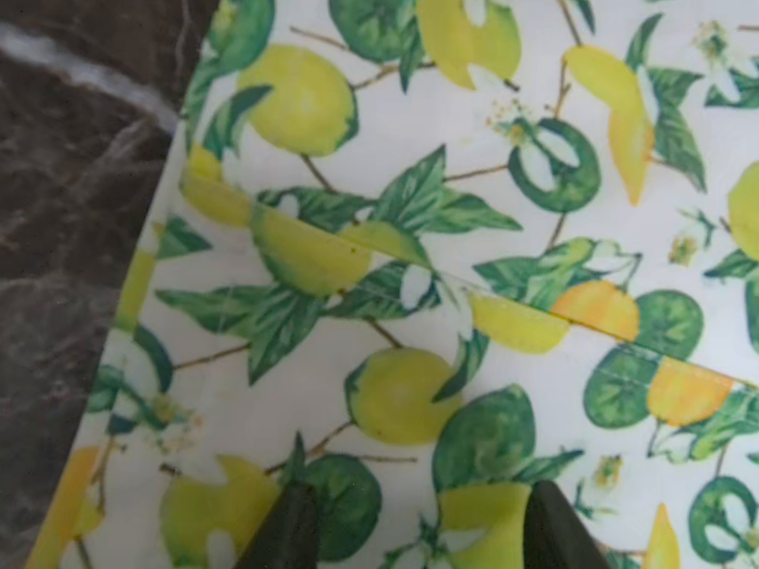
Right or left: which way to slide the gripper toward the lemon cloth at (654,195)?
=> right
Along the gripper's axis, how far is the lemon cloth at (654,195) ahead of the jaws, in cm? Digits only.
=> 4.3
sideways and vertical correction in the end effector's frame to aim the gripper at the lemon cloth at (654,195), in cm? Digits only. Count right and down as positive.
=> (5.4, -4.2)
